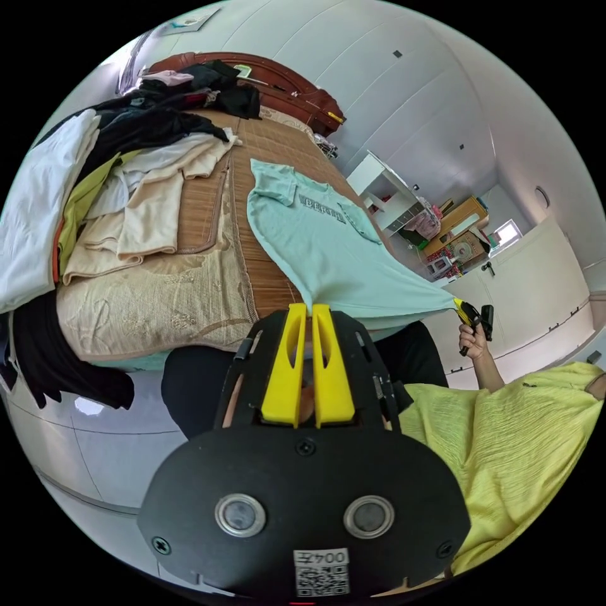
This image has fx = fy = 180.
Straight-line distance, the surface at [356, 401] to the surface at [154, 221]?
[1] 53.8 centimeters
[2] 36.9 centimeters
1
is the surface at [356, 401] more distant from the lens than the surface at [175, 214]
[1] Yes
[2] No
2
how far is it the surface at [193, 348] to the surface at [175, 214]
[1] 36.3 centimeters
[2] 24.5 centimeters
1
